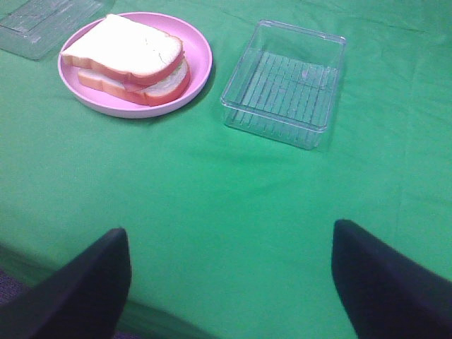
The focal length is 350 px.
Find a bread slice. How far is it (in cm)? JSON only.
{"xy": [137, 54], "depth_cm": 45.6}
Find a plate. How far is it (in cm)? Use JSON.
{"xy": [198, 53], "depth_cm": 52.2}
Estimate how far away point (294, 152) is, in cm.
44.2
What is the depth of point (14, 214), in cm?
37.3
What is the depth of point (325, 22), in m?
0.62
